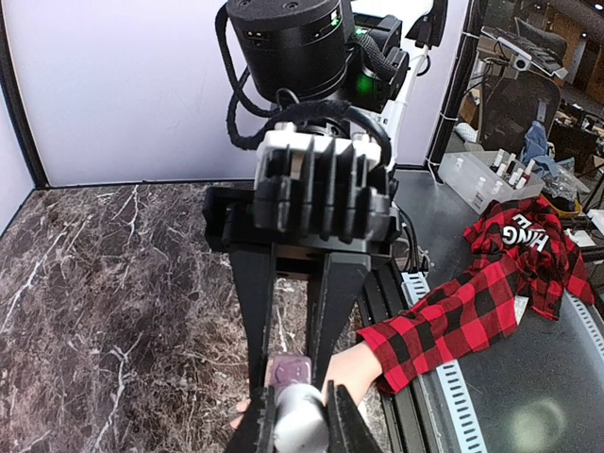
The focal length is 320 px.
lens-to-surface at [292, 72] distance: 150 mm.
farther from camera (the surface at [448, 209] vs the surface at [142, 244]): The surface at [448, 209].
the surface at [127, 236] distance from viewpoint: 532 mm.
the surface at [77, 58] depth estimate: 507 mm.
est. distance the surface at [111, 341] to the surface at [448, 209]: 681 mm.
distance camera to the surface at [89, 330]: 387 mm.
